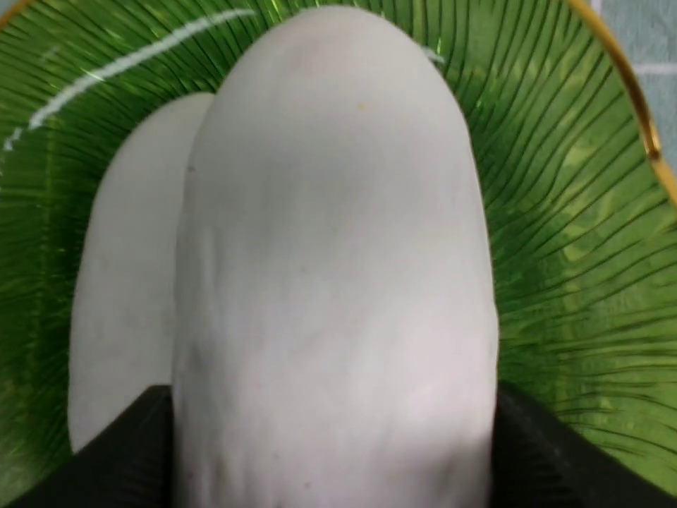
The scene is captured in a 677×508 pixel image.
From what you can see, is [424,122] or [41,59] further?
[41,59]

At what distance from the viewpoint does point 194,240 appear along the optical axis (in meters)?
0.104

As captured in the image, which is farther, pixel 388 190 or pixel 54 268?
pixel 54 268

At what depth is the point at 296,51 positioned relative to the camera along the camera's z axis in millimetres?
106

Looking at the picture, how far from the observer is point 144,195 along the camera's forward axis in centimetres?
16.5

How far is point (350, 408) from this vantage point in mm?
91

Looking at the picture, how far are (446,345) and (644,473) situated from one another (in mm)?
84

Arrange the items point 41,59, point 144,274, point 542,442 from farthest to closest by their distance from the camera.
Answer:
point 41,59, point 144,274, point 542,442

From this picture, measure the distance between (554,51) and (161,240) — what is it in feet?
0.351

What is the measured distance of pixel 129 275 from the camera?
164mm

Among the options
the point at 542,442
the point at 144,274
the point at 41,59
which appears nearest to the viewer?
the point at 542,442

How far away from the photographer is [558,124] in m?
0.168

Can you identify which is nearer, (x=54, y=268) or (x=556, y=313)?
(x=556, y=313)

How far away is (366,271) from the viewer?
95mm

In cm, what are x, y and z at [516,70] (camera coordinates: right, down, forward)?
(4.6, -4.8, 17.0)

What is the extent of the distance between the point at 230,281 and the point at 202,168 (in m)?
0.022

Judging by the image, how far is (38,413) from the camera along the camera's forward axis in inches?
8.79

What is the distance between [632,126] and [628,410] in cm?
6.7

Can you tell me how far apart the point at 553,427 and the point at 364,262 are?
37 millimetres

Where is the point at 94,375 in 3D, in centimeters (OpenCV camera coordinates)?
(-6.3, 3.1, 16.3)

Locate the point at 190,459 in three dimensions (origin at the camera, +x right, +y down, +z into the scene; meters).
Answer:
(-0.022, 0.031, 0.096)

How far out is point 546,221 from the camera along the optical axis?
7.14 inches
